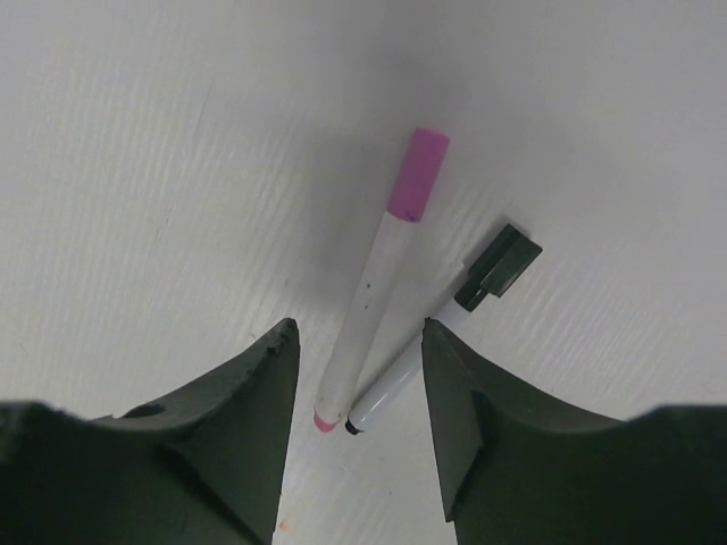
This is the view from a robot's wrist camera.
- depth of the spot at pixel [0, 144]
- 15.5 cm
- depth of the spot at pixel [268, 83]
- 14.6 cm
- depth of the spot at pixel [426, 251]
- 16.3 cm
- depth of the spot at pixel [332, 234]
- 16.2 cm
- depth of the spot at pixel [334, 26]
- 14.1 cm
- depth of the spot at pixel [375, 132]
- 15.1 cm
